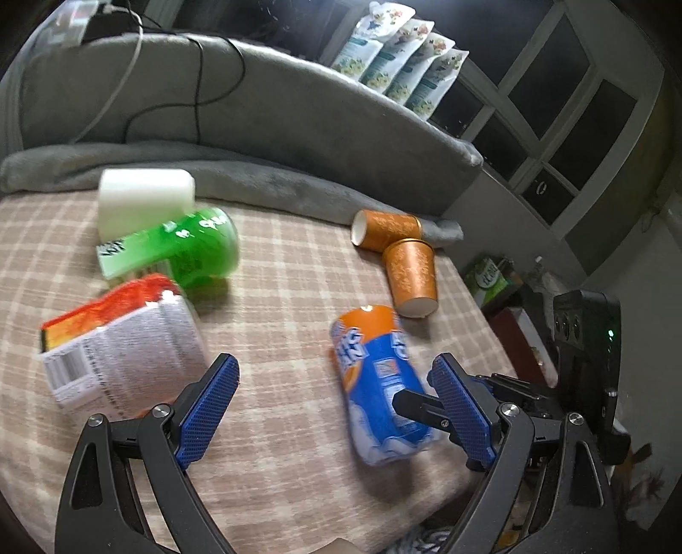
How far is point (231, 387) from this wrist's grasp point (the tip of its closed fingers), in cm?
5.5

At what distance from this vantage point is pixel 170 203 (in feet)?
0.635

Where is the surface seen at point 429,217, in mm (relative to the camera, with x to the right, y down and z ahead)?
(191, -136, 505)

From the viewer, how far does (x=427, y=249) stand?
1.079 ft

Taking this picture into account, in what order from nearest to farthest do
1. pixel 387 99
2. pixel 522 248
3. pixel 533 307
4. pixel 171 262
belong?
pixel 171 262, pixel 387 99, pixel 522 248, pixel 533 307

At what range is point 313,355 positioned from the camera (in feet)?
0.768

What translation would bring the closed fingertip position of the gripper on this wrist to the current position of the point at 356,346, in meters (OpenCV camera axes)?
(0.017, 0.015, 0.073)

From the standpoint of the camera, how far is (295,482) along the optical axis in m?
0.151

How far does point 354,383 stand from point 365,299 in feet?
0.457

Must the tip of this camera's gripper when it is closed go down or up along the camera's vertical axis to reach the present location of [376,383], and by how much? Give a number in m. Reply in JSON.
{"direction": "down", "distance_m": 0.038}

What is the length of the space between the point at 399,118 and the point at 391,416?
1.249 ft

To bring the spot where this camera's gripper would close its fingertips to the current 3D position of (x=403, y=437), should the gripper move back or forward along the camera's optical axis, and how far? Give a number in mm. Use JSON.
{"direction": "forward", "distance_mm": 19}

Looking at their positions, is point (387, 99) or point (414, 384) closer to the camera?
point (414, 384)

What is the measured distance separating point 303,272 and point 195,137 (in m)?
0.233

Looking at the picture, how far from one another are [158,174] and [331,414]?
269 millimetres

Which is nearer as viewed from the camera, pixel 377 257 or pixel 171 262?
pixel 171 262

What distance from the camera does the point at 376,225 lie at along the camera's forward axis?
344 mm

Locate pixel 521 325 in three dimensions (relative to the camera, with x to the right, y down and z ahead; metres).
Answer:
(0.666, 0.153, 0.764)

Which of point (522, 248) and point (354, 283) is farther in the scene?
point (522, 248)

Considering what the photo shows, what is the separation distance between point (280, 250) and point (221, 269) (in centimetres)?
10.9

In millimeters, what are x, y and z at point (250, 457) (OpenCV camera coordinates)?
(-61, 124, 150)

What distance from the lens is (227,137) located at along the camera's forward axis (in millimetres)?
286

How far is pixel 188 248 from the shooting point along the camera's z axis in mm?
177

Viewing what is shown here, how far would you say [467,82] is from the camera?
902 mm

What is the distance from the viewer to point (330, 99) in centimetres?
28.6

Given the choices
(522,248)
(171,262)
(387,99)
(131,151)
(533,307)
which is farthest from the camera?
(533,307)

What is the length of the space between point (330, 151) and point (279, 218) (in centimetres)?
12.7
